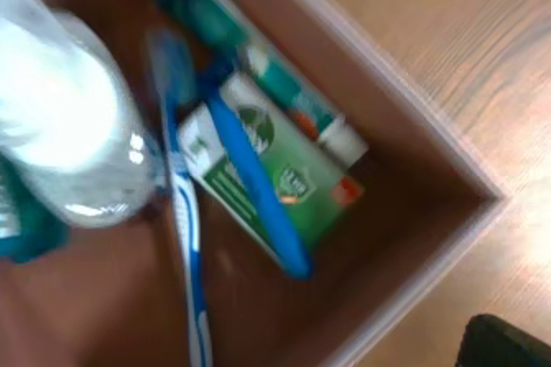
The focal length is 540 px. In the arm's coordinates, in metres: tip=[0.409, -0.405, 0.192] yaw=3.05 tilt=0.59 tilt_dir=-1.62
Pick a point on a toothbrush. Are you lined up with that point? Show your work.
Toothbrush: pixel (168, 50)
Going straight down, the gripper lands at: (223, 269)
Offset right in the picture ≈ -0.028 m
Offset up in the picture ≈ 0.112 m
Picture right, in the arm's axes = (cos(yaw), sin(yaw)) = (cos(3.05), sin(3.05)) = (-0.996, 0.091)
Picture up, in the arm's axes = (-sin(yaw), cos(yaw)) = (-0.091, -0.996)
Move = offset right * picture right + offset up * picture up = -0.028 * (-0.996, 0.091) + 0.112 * (-0.091, -0.996) = (0.018, -0.114) m
New position = tip + move = (0.409, -0.405) + (0.018, -0.114) = (0.427, -0.519) m
Distance to move = sqrt(0.018^2 + (-0.114)^2) = 0.115 m
Lined up (within 0.02 m)? 0.115 >= 0.02, so no
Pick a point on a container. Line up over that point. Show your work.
Container: pixel (69, 321)
Going straight down, the gripper lands at: (223, 269)
Offset right in the picture ≈ -0.082 m
Offset up in the picture ≈ -0.029 m
Picture right, in the arm's axes = (cos(yaw), sin(yaw)) = (cos(3.05), sin(3.05)) = (-0.996, 0.091)
Picture up, in the arm's axes = (-sin(yaw), cos(yaw)) = (-0.091, -0.996)
Move = offset right * picture right + offset up * picture up = -0.082 * (-0.996, 0.091) + (-0.029) * (-0.091, -0.996) = (0.084, 0.021) m
New position = tip + move = (0.409, -0.405) + (0.084, 0.021) = (0.493, -0.384) m
Distance to move = sqrt(0.084^2 + 0.021^2) = 0.087 m
Already lined up (within 0.02 m)? 0.087 >= 0.02, so no
